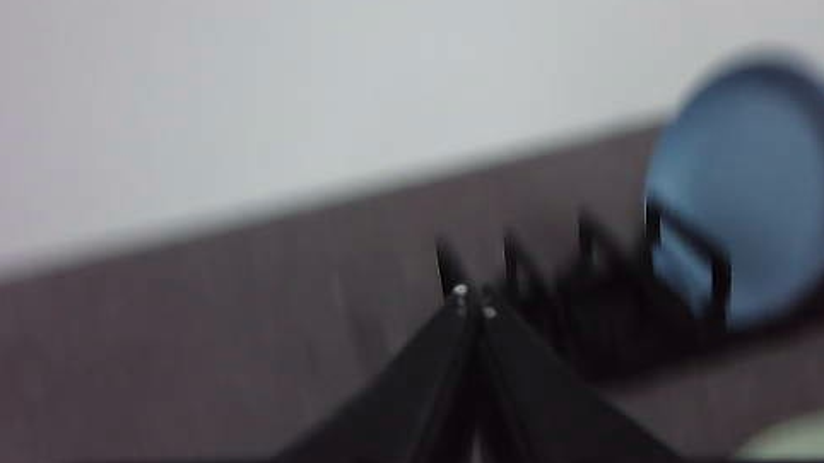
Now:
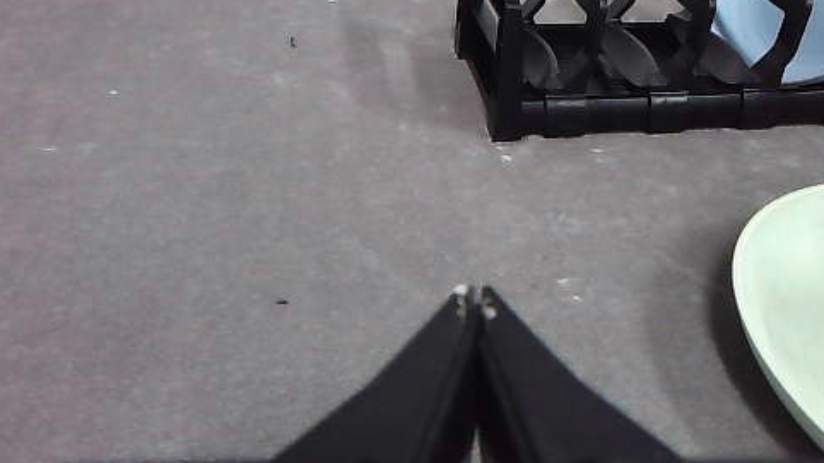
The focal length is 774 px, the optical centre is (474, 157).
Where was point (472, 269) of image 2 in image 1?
out of view
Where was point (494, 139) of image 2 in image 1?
hidden
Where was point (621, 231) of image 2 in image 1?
out of view
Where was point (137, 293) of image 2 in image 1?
out of view
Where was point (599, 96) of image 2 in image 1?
hidden
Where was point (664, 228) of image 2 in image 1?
out of view
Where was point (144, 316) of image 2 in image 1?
out of view
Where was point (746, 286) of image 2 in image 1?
out of view
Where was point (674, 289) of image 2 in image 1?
out of view
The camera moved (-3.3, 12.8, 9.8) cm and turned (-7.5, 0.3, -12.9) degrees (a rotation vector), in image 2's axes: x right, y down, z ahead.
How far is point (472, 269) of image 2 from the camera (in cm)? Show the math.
Same point in image 1: out of view, so can't triangulate
Depth ≈ 33.0 cm
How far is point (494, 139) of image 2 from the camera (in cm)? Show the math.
Same point in image 1: hidden, so can't triangulate
Depth ≈ 42.2 cm
